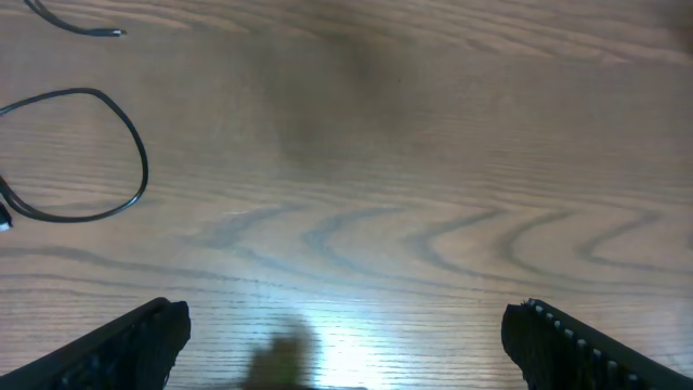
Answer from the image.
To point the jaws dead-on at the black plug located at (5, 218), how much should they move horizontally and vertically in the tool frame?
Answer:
Left 32.5 cm / down 9.3 cm
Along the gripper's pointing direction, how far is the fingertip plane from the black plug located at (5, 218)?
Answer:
21.6 cm
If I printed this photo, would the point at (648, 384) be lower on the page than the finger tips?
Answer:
Yes
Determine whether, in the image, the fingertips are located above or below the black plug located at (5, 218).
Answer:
Below
